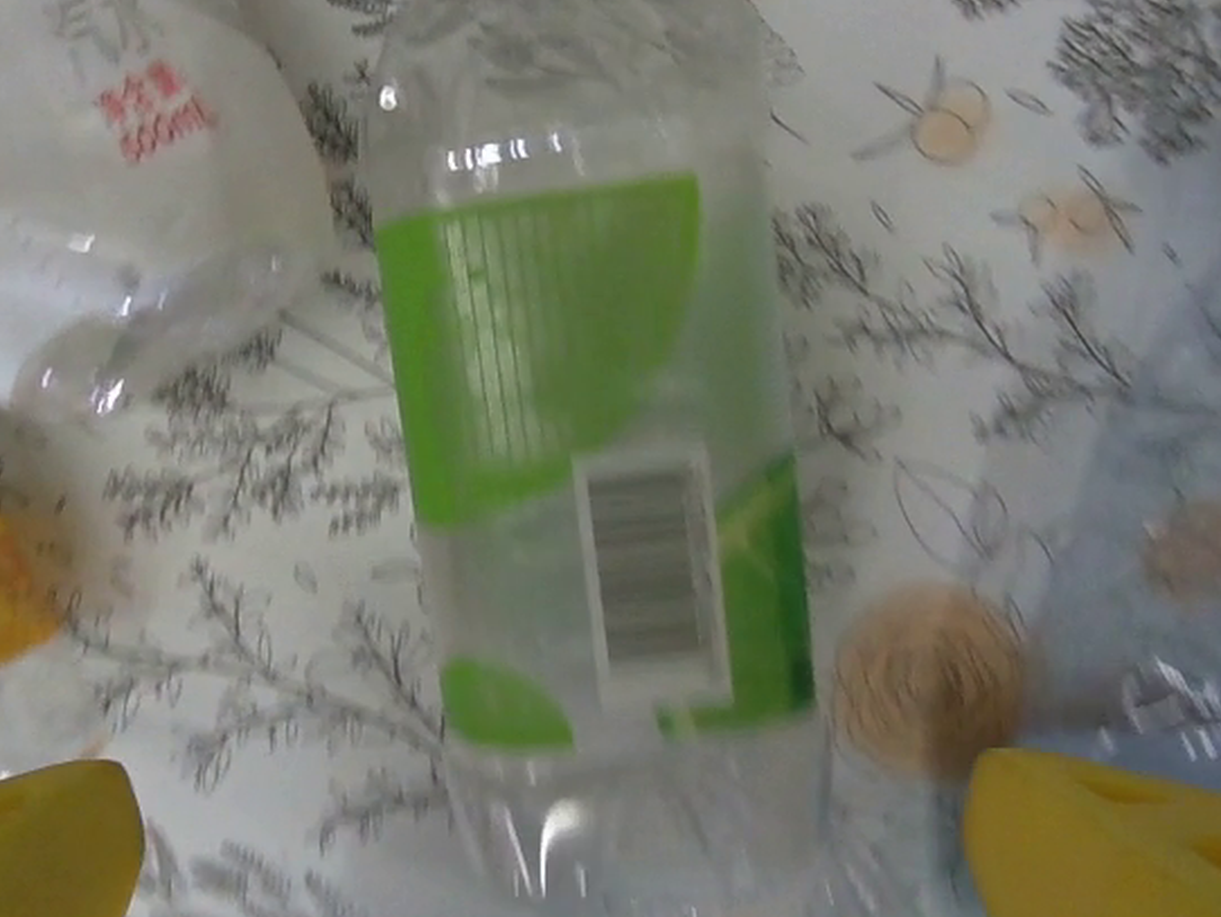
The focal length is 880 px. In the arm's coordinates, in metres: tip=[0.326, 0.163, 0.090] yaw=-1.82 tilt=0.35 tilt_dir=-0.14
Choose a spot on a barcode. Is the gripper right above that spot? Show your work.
Barcode: at (645, 566)
Where the gripper would land: (558, 720)
Gap right in the image ≈ 0.011 m
Gap up in the image ≈ 0.021 m
Image right, in the arm's axes = (cos(yaw), sin(yaw)) = (cos(-1.82), sin(-1.82)) = (-0.247, -0.969)
Image up, in the arm's axes = (-sin(yaw), cos(yaw)) = (0.969, -0.247)
Move = gap right × image right + gap up × image up = 0.011 × (-0.247, -0.969) + 0.021 × (0.969, -0.247) = (0.018, -0.016) m
New position = tip + move = (0.326, 0.163) + (0.018, -0.016) = (0.344, 0.147) m
Distance to move = √(0.018² + (-0.016)²) = 0.024 m
Lined up (within 0.02 m)? 0.024 ≥ 0.02, so no
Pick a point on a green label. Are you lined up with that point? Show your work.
Green label: at (582, 490)
Where the gripper would land: (558, 720)
Gap right in the image ≈ 0.004 m
Gap up in the image ≈ 0.031 m
Image right, in the arm's axes = (cos(yaw), sin(yaw)) = (cos(-1.82), sin(-1.82)) = (-0.247, -0.969)
Image up, in the arm's axes = (-sin(yaw), cos(yaw)) = (0.969, -0.247)
Move = gap right × image right + gap up × image up = 0.004 × (-0.247, -0.969) + 0.031 × (0.969, -0.247) = (0.029, -0.012) m
New position = tip + move = (0.326, 0.163) + (0.029, -0.012) = (0.355, 0.151) m
Distance to move = √(0.029² + (-0.012)²) = 0.031 m
Lined up (within 0.02 m)? 0.031 ≥ 0.02, so no
